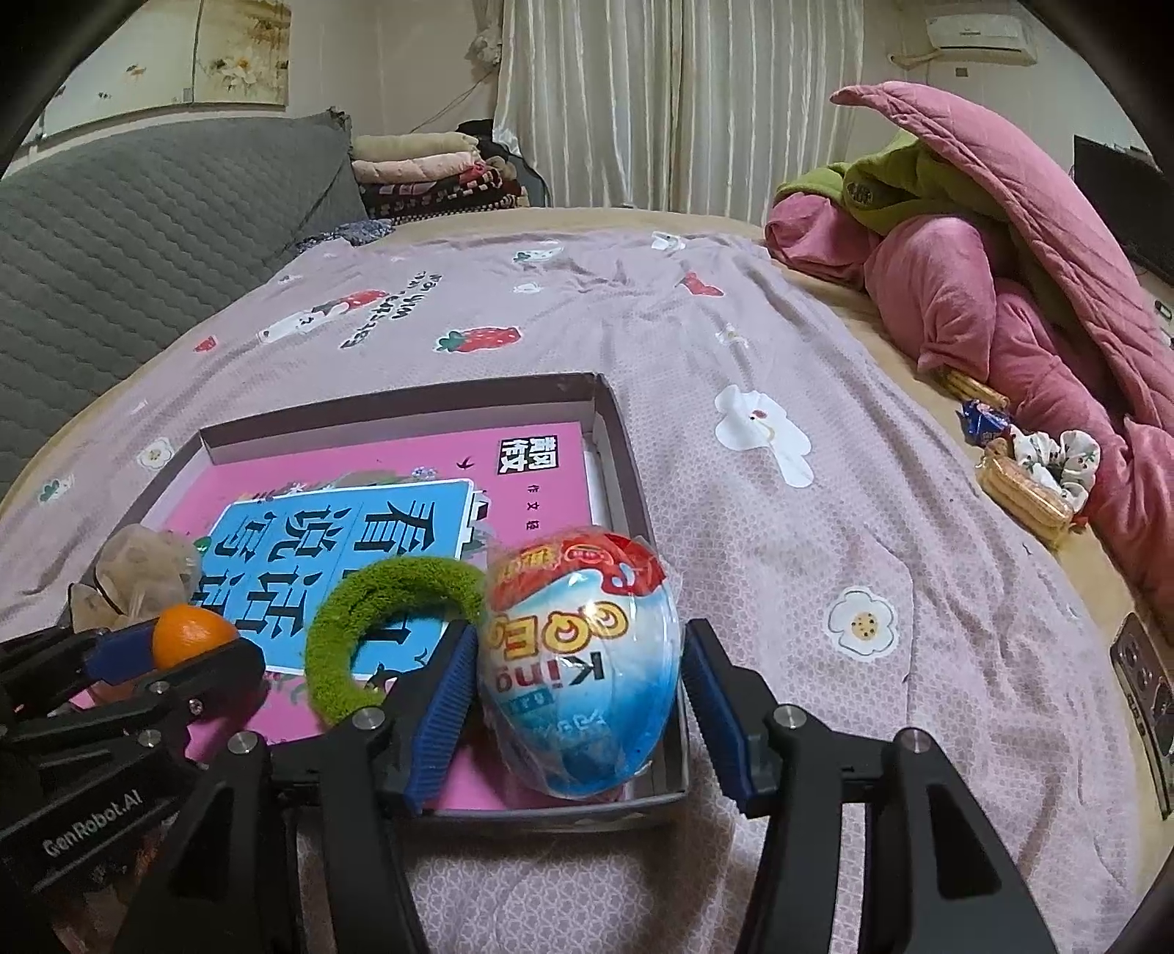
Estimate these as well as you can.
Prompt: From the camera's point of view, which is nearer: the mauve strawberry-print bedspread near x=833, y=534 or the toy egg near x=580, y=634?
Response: The toy egg

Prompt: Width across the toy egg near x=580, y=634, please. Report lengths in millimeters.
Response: ~46 millimeters

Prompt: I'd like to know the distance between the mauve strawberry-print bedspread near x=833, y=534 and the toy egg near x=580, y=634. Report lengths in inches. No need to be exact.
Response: ~6 inches

